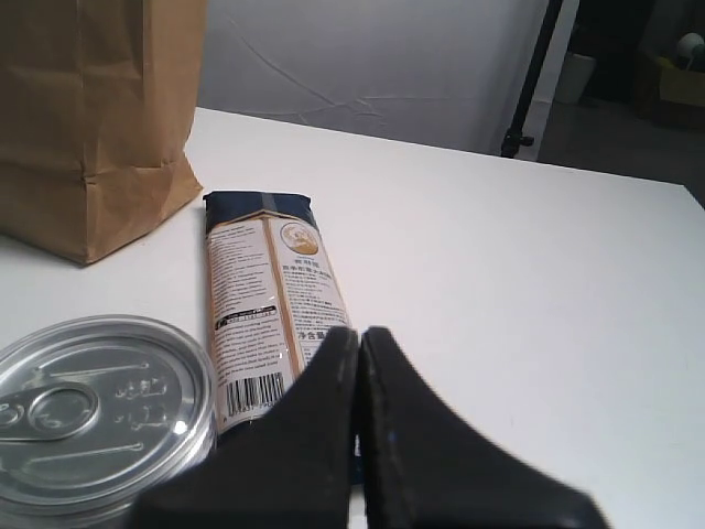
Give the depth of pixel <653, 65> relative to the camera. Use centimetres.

Roughly 316.6 cm.

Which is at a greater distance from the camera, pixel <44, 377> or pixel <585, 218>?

The more distant is pixel <585, 218>.

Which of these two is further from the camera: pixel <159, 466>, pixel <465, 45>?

That would be pixel <465, 45>.

